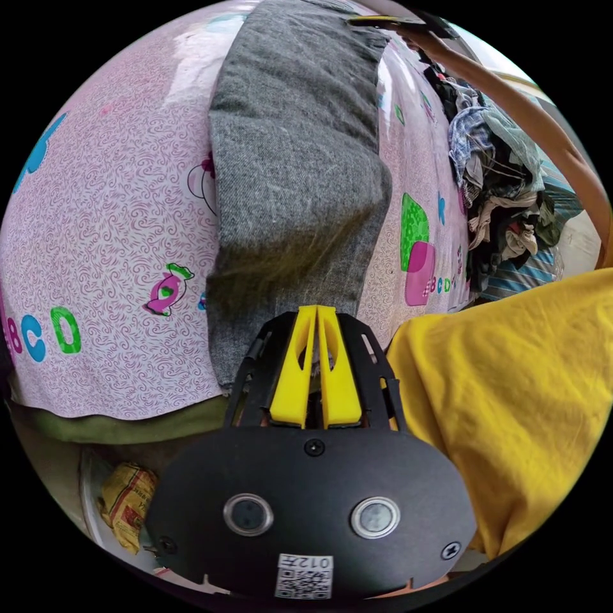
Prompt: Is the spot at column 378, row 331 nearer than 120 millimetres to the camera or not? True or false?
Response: false

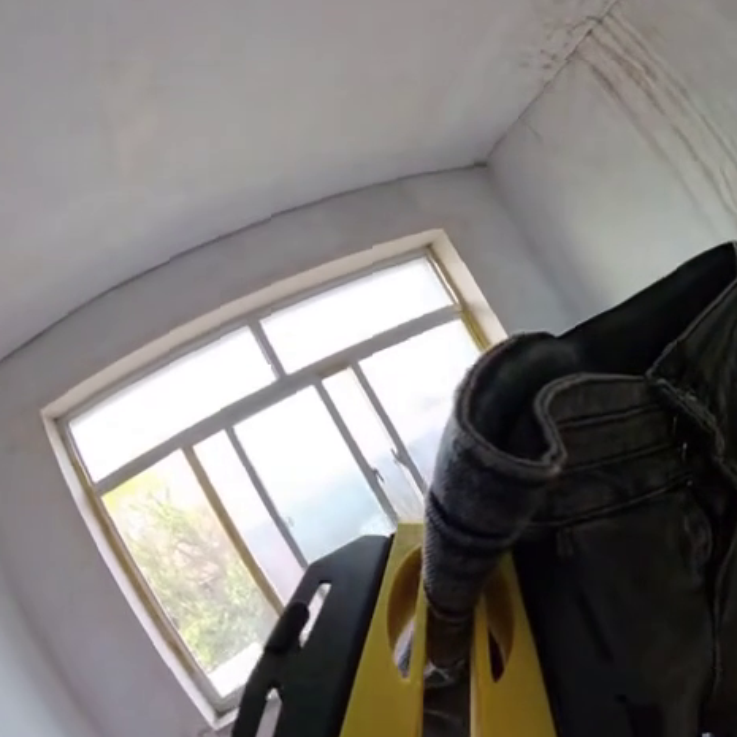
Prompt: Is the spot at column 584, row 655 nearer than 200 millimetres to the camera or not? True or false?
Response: true

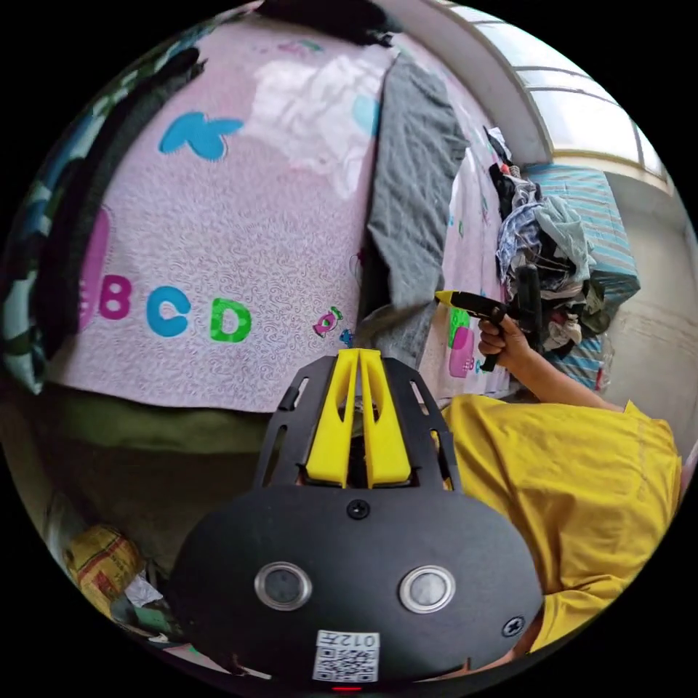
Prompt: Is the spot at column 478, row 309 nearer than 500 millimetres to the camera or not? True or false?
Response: true

